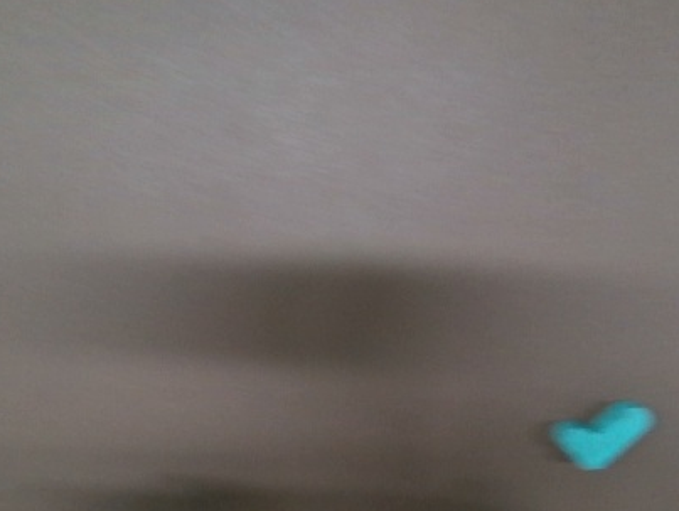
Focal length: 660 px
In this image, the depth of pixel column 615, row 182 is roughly 19.9 centimeters.
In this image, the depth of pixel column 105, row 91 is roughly 19.4 centimeters.
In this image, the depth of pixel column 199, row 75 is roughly 19.4 centimeters.
